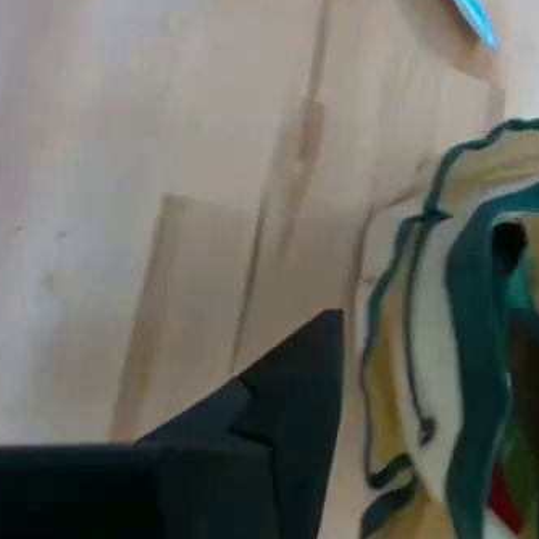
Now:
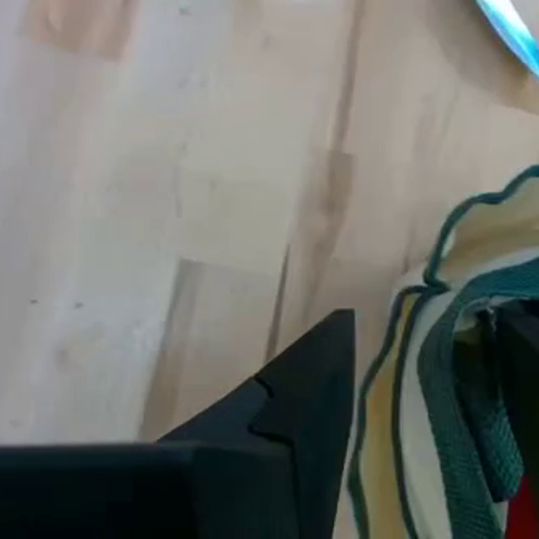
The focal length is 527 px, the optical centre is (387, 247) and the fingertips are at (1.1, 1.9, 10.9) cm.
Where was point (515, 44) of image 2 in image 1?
[470, 16]
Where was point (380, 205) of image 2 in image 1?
[348, 153]
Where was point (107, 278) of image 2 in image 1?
[91, 209]
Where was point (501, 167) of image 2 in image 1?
[452, 127]
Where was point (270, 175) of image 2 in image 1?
[250, 118]
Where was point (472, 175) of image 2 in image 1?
[427, 133]
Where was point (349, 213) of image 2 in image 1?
[320, 159]
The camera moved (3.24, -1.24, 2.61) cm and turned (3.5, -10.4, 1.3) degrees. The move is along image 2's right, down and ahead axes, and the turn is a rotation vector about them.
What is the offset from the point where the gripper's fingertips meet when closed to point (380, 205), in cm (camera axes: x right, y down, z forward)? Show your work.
In image 1: (348, 153)
Lens distortion: small
Without the rotation = (348, 153) rotated by (-3.5, 10.4, -1.3) degrees = (442, 186)
Disparity in x = 442 - 380 = 62 px
Pixels from centre = 442 - 387 = 55 px
Depth = (focal length * move right - pixels from centre * move ahead) / disparity = (527 * 3.24 - 55 * 2.61) / 62 = (1707.48 - 143.55) / 62 = 1563.93 / 62 = 25.2 cm
Right of the camera = (x - centre x) * depth / focal length = (380 - 387) * 25.2 / 527 = -0.3 cm
Down from the camera = (y - centre y) * depth / focal length = (205 - 247) * 25.2 / 527 = -2.0 cm
Offset = (right, down, depth) - fingertips = (-0.3, -2.0, 25.2) - (1.1, 1.9, 10.9) = (-1.4, -3.9, 14.3) cm
Between the fingers? no
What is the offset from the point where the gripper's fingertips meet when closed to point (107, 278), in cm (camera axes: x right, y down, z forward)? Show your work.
In image 1: (91, 209)
Lens distortion: small
Without the rotation = (91, 209) rotated by (-3.5, 10.4, -1.3) degrees = (206, 248)
Disparity in x = 206 - 107 = 99 px
Pixels from centre = 206 - 387 = -181 px
Depth = (focal length * move right - pixels from centre * move ahead) / disparity = (527 * 3.24 - (-181) * 2.61) / 99 = (1707.48 - (-472.41)) / 99 = 2179.89 / 99 = 22.0 cm
Right of the camera = (x - centre x) * depth / focal length = (107 - 387) * 22.0 / 527 = -11.7 cm
Down from the camera = (y - centre y) * depth / focal length = (278 - 247) * 22.0 / 527 = 1.3 cm
Offset = (right, down, depth) - fingertips = (-11.7, 1.3, 22.0) - (1.1, 1.9, 10.9) = (-12.8, -0.6, 11.1) cm
Between the fingers? no
